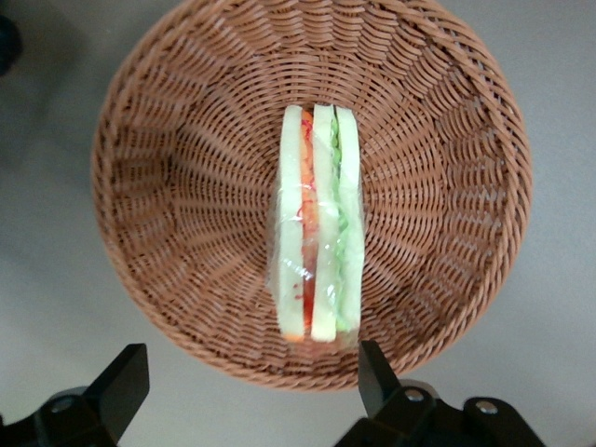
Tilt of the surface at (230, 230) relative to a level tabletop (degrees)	2
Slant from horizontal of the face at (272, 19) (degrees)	57
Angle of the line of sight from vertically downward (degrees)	18
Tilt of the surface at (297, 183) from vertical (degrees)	49
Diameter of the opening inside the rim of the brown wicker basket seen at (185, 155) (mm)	275
